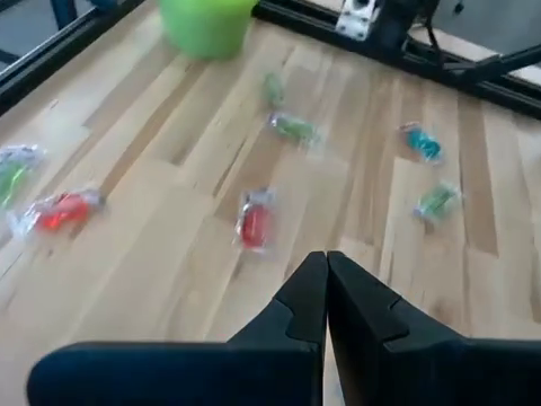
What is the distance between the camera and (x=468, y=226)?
40.0 centimetres

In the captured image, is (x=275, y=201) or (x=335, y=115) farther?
(x=335, y=115)

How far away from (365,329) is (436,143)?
0.454 meters

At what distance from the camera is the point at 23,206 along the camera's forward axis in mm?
328

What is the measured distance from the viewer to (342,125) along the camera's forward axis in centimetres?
46.5

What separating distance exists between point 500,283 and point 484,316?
49 millimetres

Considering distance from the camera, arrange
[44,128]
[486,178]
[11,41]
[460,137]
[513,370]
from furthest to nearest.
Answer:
[11,41]
[460,137]
[486,178]
[44,128]
[513,370]

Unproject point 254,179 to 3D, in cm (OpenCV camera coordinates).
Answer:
(-1.7, -2.4, 38.8)

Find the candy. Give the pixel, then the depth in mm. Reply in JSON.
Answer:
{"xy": [256, 220], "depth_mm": 360}

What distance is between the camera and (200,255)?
329mm

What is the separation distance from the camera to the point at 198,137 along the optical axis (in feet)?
1.350

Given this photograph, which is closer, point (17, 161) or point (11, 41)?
point (17, 161)

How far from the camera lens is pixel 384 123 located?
482mm

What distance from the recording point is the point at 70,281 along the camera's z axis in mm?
298

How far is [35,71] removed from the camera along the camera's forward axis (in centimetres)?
40.7

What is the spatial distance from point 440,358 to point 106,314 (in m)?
0.295

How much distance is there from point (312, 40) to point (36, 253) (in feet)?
1.561

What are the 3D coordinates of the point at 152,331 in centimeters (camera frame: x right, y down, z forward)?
(-9.0, 9.8, 28.5)
